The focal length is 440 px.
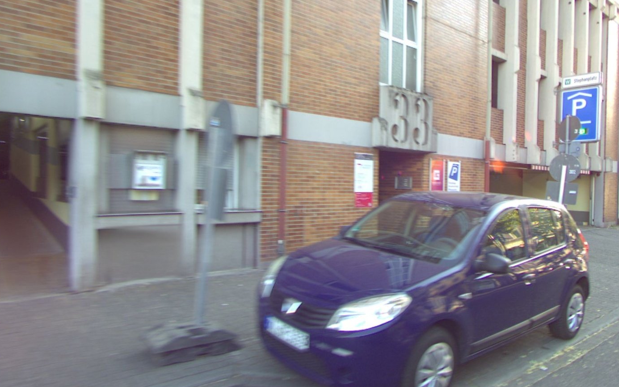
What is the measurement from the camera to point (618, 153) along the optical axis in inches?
696

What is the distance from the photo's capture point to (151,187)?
6.07 metres

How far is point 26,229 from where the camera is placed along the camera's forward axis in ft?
26.6

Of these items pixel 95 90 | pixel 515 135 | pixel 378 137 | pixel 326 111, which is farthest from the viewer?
pixel 515 135

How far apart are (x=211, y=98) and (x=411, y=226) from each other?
351 centimetres

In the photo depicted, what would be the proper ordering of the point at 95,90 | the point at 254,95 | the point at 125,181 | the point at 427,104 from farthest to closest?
the point at 427,104 → the point at 254,95 → the point at 125,181 → the point at 95,90

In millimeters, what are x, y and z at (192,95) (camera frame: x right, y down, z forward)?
(-1598, -1298, 6097)

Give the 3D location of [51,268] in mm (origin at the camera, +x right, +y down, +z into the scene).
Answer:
(-3608, 1003, 6271)

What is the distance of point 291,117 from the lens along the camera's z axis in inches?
293

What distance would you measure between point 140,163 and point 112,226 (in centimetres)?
87

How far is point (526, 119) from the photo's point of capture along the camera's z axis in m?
13.0

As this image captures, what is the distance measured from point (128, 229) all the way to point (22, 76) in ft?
7.04

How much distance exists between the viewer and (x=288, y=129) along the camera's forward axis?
7.40 meters

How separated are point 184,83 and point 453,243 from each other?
417cm

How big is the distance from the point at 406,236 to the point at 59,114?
438 cm

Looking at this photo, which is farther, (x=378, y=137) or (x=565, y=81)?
(x=565, y=81)

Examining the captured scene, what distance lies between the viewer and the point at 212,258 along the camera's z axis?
6759 mm

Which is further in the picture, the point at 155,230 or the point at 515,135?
the point at 515,135

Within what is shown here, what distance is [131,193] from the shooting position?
20.1 feet

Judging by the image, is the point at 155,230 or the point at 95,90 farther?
the point at 155,230

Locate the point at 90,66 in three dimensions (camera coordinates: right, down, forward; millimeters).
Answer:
(-2632, -1473, 5391)

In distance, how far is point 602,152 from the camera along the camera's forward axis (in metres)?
17.0

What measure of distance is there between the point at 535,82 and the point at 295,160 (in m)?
9.11
